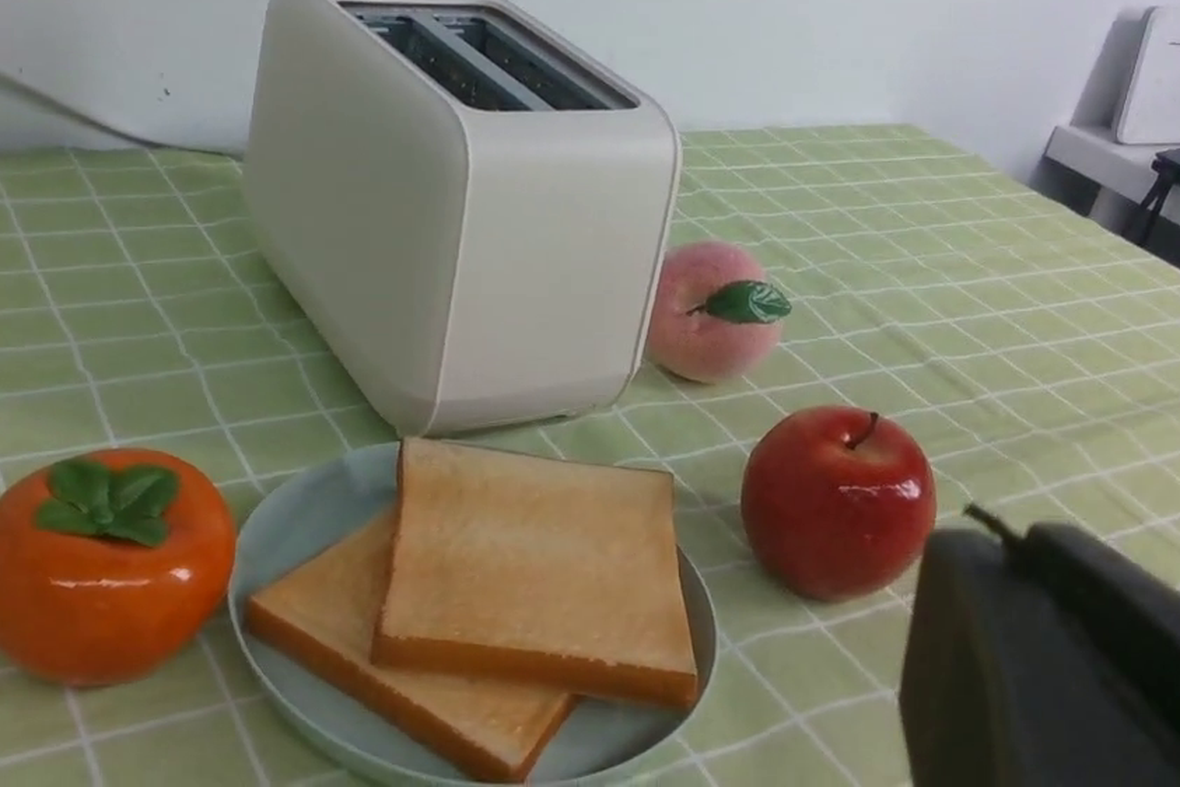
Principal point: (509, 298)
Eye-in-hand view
From the gripper camera's point of view, where exactly is the toast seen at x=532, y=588? Please answer with x, y, z in mm using the axes x right, y down, z forward.
Answer:
[8, 106, 461]
